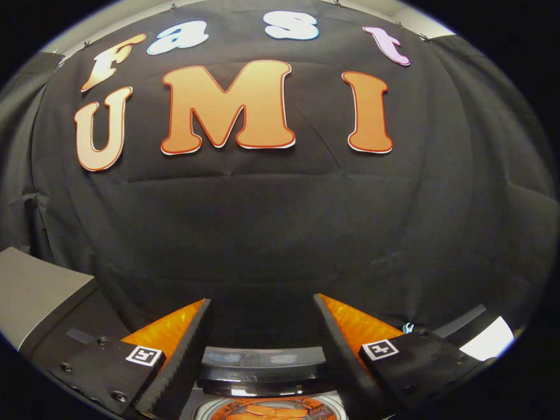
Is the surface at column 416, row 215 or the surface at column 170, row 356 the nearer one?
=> The surface at column 170, row 356
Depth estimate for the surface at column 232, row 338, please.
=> Approximately 720 millimetres
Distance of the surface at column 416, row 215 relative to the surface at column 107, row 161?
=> Approximately 1101 millimetres
